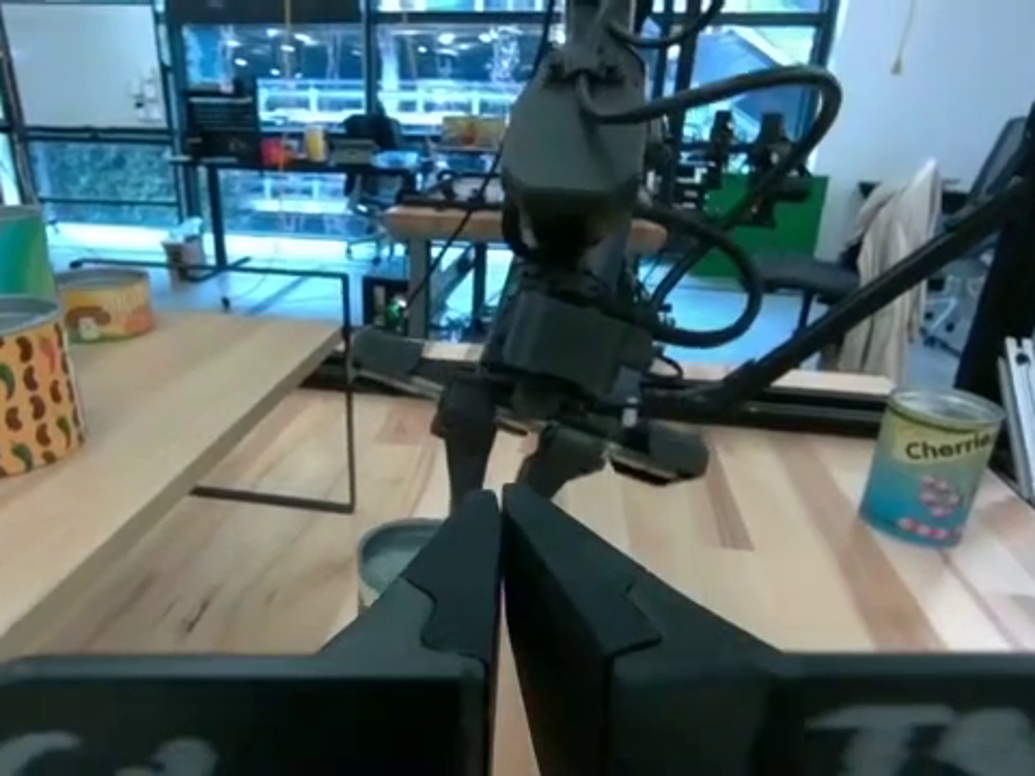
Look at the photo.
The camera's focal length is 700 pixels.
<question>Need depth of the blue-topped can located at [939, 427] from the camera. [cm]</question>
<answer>approx. 46.1 centimetres</answer>
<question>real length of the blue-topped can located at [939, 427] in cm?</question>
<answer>approx. 10.9 centimetres</answer>
